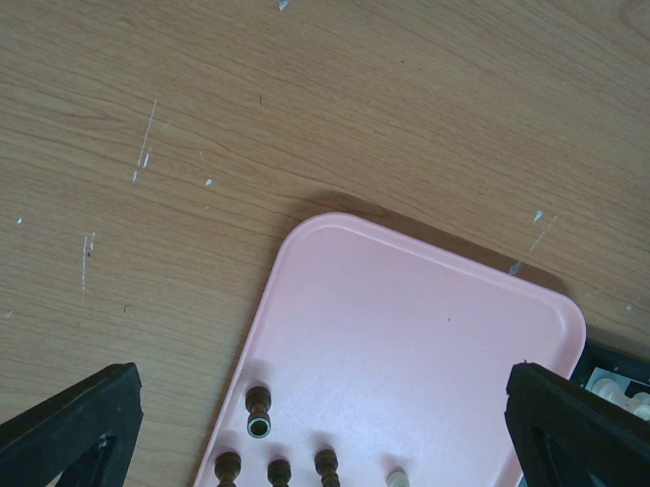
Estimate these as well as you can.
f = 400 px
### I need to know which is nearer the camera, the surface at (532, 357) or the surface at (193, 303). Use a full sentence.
Of the surface at (532, 357) and the surface at (193, 303), the camera is closer to the surface at (193, 303).

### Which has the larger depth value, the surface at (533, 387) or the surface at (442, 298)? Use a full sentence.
Of the surface at (533, 387) and the surface at (442, 298), the more distant from the viewpoint is the surface at (442, 298).

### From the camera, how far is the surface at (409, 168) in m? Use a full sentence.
In this image, the depth of the surface at (409, 168) is roughly 0.244 m.

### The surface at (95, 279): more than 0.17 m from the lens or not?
Yep.

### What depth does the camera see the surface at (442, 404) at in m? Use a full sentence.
Looking through the camera, the surface at (442, 404) is about 0.275 m away.

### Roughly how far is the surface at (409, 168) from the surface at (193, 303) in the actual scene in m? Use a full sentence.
The estimated distance from the surface at (193, 303) to the surface at (409, 168) is 0.155 m.

